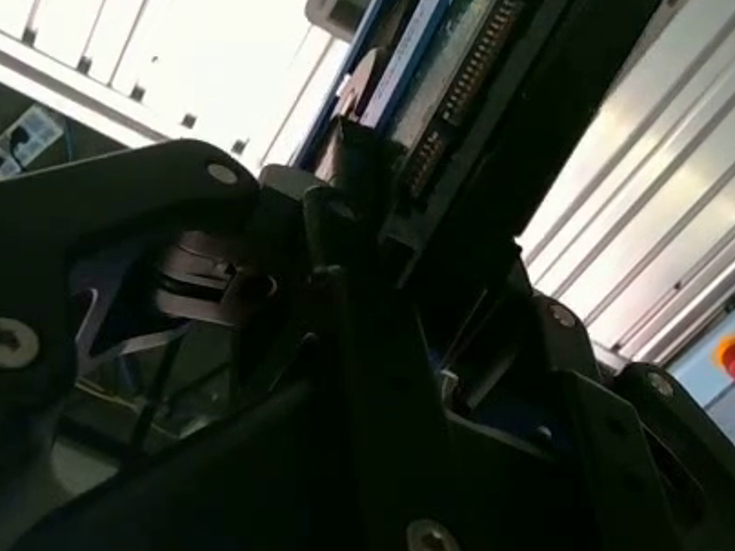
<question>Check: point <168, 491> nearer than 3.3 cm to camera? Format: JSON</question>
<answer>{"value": false}</answer>
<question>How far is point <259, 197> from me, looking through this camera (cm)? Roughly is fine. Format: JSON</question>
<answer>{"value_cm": 11}</answer>
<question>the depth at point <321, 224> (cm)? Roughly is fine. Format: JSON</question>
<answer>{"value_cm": 11}</answer>
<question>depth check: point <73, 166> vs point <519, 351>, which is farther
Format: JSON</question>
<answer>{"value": "point <519, 351>"}</answer>
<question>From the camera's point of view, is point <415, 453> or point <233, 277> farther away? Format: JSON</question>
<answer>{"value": "point <233, 277>"}</answer>
